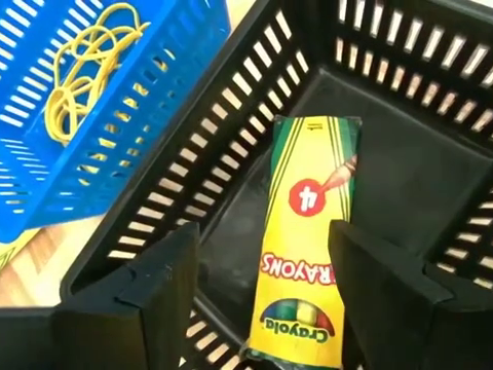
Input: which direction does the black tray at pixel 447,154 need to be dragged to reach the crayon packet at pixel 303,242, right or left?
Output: left
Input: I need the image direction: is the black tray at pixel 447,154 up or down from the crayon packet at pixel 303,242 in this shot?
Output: up
